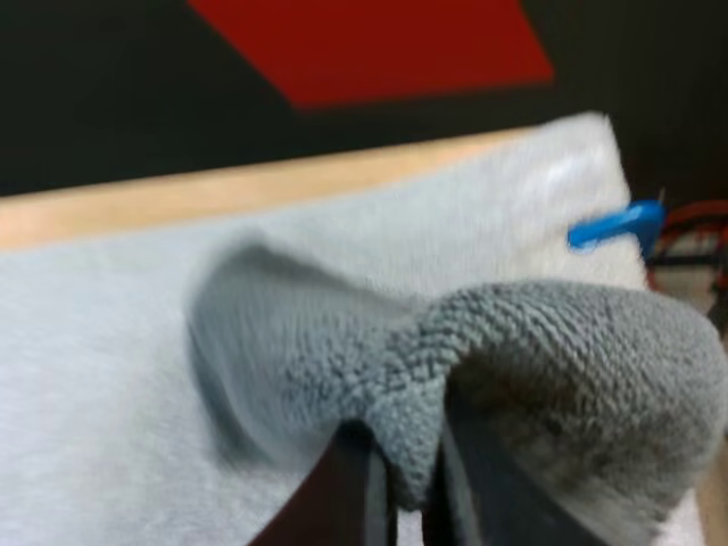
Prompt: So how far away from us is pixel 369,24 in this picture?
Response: The camera is 59 cm from pixel 369,24.

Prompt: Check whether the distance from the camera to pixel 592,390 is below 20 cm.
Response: Yes.

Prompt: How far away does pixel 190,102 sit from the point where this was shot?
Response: Roughly 63 cm.

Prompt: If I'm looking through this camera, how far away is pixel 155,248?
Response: Depth: 47 cm.

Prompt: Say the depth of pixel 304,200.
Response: Approximately 47 cm.

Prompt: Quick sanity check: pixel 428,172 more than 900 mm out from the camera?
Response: No.

